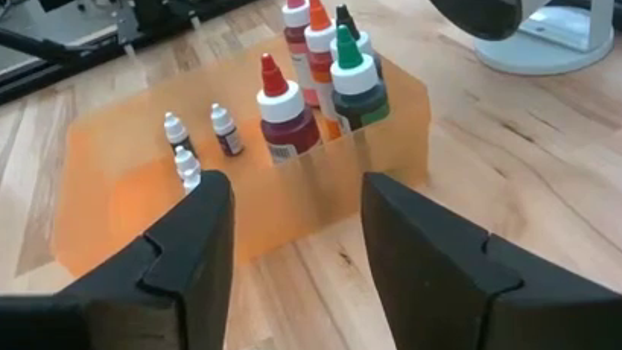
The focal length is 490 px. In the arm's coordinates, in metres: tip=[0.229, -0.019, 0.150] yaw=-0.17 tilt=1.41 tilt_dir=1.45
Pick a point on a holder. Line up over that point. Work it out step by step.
Holder: pixel (143, 194)
Going straight down, the gripper lands: below the image
Gap right in the image: about -0.157 m
Gap up in the image: about 0.246 m
Image right, in the arm's axes = (cos(yaw), sin(yaw)) = (cos(-0.17), sin(-0.17)) = (0.986, -0.169)
Image up, in the arm's axes = (-sin(yaw), cos(yaw)) = (0.169, 0.986)
Move = gap right * image right + gap up * image up = -0.157 * (0.986, -0.169) + 0.246 * (0.169, 0.986) = (-0.113, 0.269) m
Target = tip + move = (0.229, -0.019) + (-0.113, 0.269) = (0.116, 0.250) m
Distance to move = sqrt((-0.113)^2 + 0.269^2) = 0.292 m
Lined up to begin with (within 0.02 m)? 0.292 >= 0.02, so no
